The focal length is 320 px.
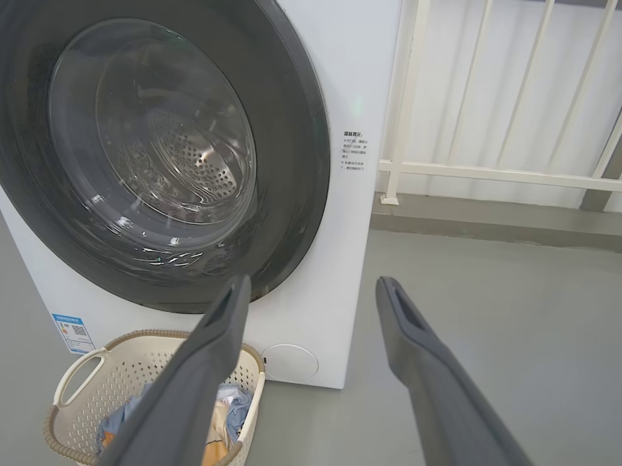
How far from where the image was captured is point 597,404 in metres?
0.611

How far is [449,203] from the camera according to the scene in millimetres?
1297

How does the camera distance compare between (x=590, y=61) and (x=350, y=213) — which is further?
(x=590, y=61)

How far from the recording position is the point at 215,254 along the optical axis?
0.461 meters

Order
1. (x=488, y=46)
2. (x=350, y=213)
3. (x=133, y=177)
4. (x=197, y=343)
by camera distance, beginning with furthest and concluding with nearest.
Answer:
(x=488, y=46)
(x=133, y=177)
(x=350, y=213)
(x=197, y=343)

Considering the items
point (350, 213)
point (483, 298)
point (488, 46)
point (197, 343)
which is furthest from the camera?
point (488, 46)

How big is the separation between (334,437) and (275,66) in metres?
0.563

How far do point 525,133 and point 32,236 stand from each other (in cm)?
142.7

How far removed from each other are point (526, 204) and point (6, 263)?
6.161 ft

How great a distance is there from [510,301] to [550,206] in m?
0.691

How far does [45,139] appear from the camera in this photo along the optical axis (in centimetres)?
41.2

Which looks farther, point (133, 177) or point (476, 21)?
point (476, 21)

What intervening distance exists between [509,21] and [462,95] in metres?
0.246

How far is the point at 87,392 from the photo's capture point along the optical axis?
0.473 meters

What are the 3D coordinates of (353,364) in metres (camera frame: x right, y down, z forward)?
(0.089, 0.276, 0.671)

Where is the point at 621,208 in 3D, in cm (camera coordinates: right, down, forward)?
(126.2, -9.9, 128.4)

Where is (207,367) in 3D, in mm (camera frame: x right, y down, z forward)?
(-23, 30, 70)

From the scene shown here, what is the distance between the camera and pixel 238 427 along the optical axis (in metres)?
0.470

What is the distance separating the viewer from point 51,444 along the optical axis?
375 millimetres

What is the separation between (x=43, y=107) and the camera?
393 millimetres

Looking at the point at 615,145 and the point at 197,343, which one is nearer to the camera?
the point at 197,343

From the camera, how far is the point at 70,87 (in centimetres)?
39.1

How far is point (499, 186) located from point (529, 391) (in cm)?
90.7
